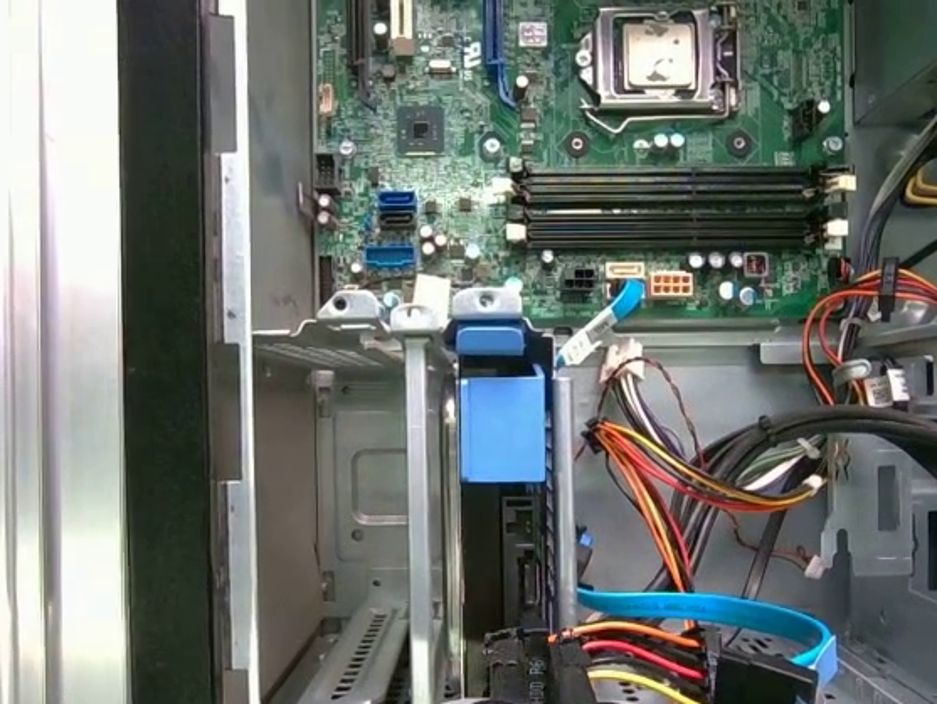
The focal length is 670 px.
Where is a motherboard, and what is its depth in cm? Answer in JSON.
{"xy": [562, 150], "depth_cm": 30.8}
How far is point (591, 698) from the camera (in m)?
0.126
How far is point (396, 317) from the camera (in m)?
0.165
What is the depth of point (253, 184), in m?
0.238
